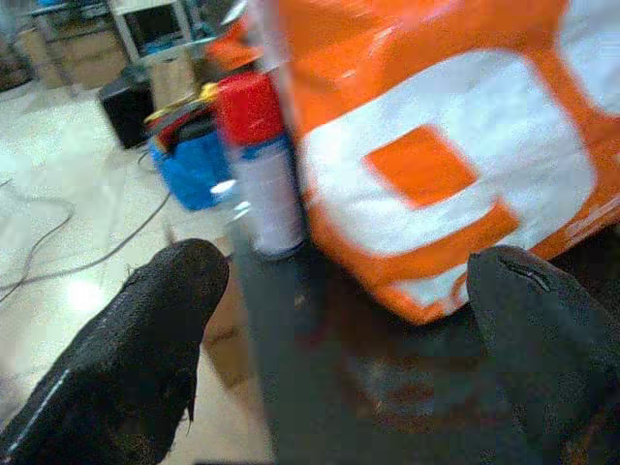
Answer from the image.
**If I drew a straight line from the point at (268, 191) to the red-capped spray can @ (261, 166), how long would it be?**
29 mm

**what's the real distance the point at (394, 20) to the point at (440, 15)**
24 mm

**What's the length of the vector from the point at (309, 266) to the point at (541, 219)?
(A) 447 mm (B) 214 mm**
B

